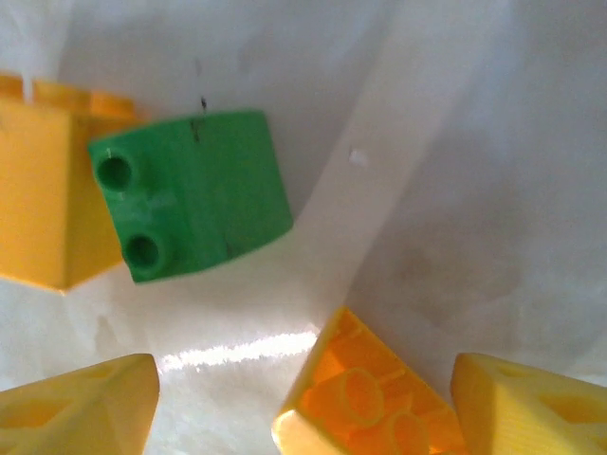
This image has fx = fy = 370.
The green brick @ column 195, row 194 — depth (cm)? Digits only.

7.5

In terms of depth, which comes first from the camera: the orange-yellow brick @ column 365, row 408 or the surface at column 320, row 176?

orange-yellow brick @ column 365, row 408

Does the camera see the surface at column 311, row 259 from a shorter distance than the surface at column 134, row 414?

no

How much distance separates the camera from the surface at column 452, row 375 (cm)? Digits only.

9.4

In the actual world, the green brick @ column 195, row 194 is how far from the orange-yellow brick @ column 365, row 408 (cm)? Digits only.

5.5

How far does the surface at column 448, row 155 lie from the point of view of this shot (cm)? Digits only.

9.2

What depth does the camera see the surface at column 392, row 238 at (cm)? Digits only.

9.8

